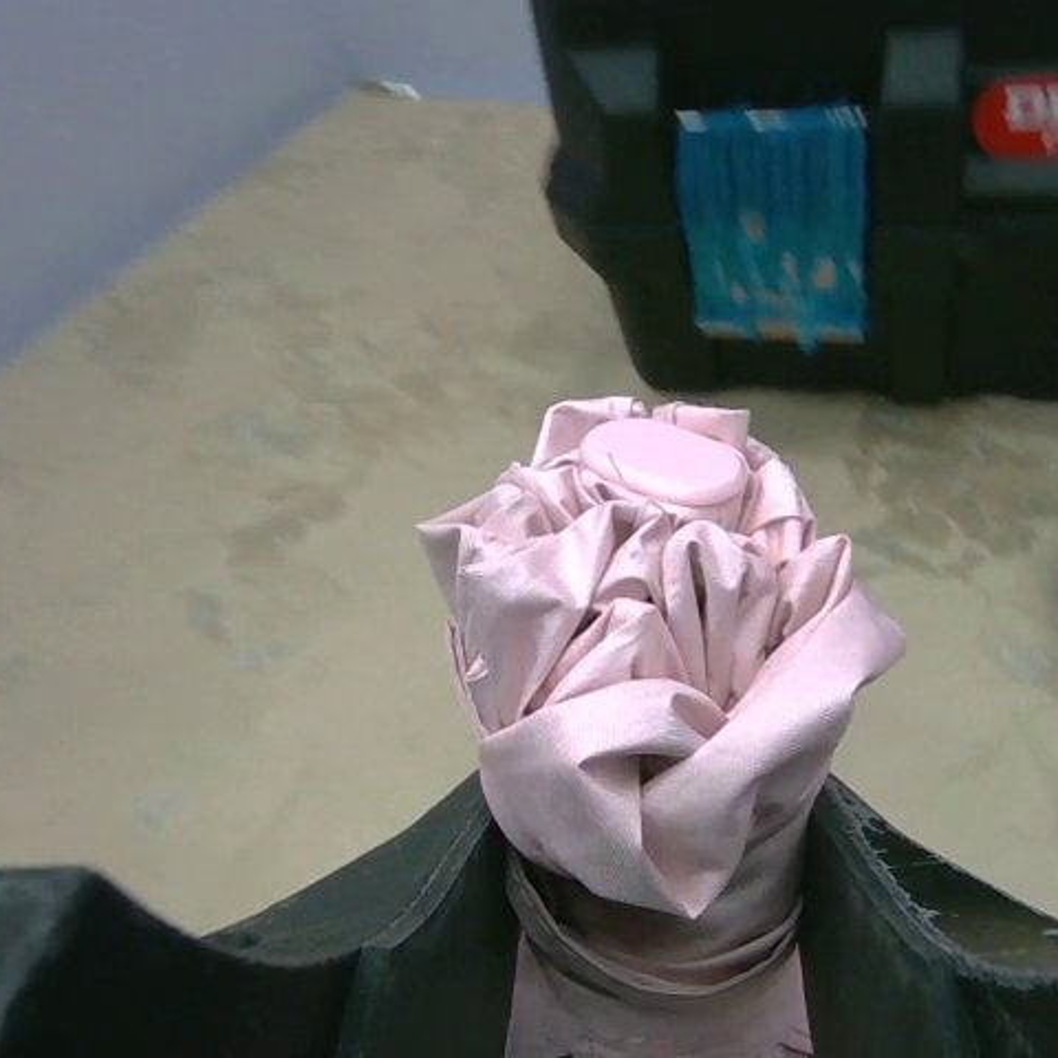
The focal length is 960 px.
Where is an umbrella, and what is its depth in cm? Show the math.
Position in the image: (675, 638)
Endpoints: (480, 763), (853, 698)
Span in pixels = √((853 - 480)² + (763 - 698)²) = 379 px
Real span ≈ 4.2 cm
Depth = focal length × real span / span in pixels = 960 × 4.2 / 379 = 10.6 cm
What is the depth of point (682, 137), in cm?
33.4
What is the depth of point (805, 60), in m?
0.316
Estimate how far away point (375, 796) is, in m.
0.352
